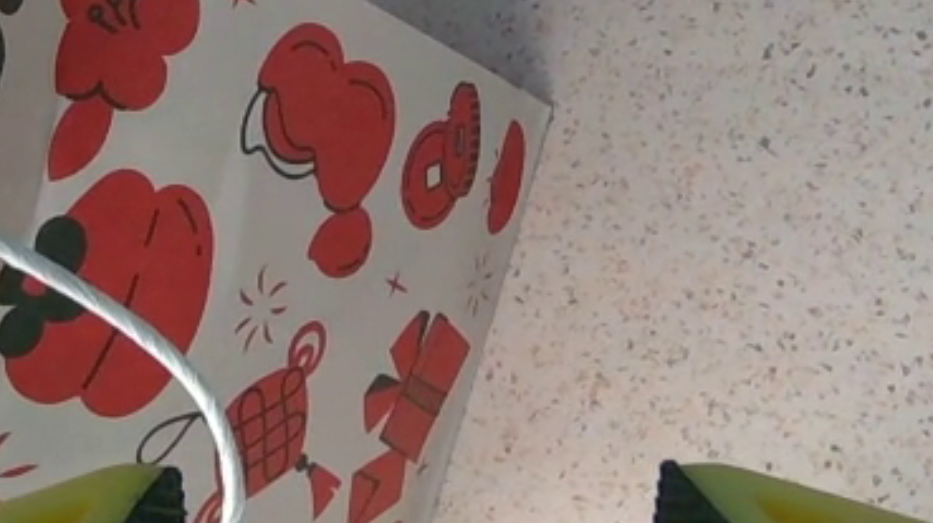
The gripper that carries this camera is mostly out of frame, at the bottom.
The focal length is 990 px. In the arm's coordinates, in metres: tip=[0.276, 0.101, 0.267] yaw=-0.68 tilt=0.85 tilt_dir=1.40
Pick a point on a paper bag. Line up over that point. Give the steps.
Paper bag: pixel (216, 135)
Going straight down, the gripper lands at: (820, 431)
Error right in the image ≈ -0.101 m
Error up in the image ≈ 0.071 m
Image right, in the arm's axes = (cos(yaw), sin(yaw)) = (cos(-0.68), sin(-0.68)) = (0.778, -0.629)
Image up, in the arm's axes = (-sin(yaw), cos(yaw)) = (0.629, 0.778)
Move = error right · image right + error up · image up = -0.101 · (0.778, -0.629) + 0.071 · (0.629, 0.778) = (-0.034, 0.119) m
Target = tip + move = (0.276, 0.101) + (-0.034, 0.119) = (0.242, 0.220) m
Length of the move = √((-0.034)² + 0.119²) = 0.124 m
Lined up before the move (within 0.02 m)? 0.124 ≥ 0.02, so no
